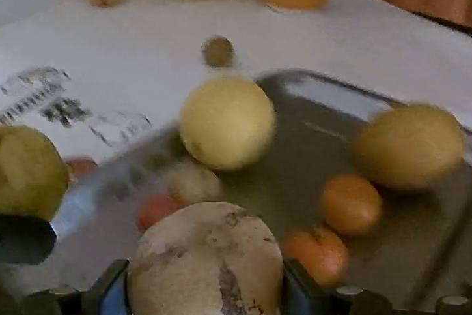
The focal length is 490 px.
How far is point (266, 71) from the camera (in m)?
0.42
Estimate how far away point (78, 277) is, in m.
0.23
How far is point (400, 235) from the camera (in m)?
0.26
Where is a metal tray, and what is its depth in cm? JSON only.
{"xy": [422, 238], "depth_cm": 25.2}
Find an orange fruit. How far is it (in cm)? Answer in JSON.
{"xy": [350, 203], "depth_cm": 24.7}
